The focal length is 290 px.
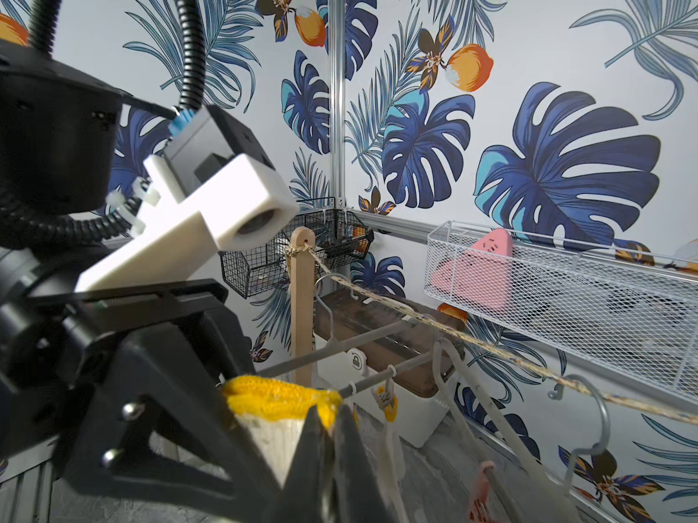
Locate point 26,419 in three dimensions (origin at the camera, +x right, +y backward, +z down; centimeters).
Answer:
(-11.5, -9.8, 5.3)

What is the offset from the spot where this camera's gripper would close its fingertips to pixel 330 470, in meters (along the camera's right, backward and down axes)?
(0.000, 0.023, -0.001)

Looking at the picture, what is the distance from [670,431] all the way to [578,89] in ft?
1.691

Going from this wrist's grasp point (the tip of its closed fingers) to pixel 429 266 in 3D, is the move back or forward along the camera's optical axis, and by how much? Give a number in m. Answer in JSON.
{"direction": "forward", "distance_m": 0.473}

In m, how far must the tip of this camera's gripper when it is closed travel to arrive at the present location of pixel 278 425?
0.018

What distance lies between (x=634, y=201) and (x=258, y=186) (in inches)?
22.52

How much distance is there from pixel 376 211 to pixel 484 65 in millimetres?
371

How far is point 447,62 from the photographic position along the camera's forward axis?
59.7cm

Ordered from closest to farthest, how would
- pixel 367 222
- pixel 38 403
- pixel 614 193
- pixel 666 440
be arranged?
pixel 38 403, pixel 614 193, pixel 666 440, pixel 367 222

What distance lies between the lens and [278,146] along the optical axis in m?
0.732

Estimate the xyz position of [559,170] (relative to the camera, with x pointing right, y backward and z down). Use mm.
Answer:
(347, -507, -142)

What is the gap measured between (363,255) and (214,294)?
27.92 inches

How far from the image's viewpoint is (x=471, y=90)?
576 millimetres

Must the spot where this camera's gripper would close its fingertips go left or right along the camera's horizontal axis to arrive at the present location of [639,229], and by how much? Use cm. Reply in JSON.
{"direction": "right", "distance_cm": 42.8}

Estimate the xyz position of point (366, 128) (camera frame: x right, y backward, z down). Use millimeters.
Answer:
(42, -769, -327)

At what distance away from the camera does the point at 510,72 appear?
52.7cm

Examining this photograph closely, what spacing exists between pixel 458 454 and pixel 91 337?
2.286 feet

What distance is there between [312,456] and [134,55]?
70.6 cm

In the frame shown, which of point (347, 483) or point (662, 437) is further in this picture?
point (662, 437)

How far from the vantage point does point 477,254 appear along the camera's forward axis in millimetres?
516

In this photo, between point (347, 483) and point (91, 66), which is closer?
point (347, 483)

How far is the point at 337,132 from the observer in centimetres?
82.2

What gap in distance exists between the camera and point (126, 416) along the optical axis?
0.320 ft

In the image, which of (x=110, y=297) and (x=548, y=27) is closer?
(x=110, y=297)

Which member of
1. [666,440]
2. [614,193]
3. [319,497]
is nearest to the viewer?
[319,497]

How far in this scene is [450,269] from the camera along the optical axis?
0.544 metres

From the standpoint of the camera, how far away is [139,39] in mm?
510
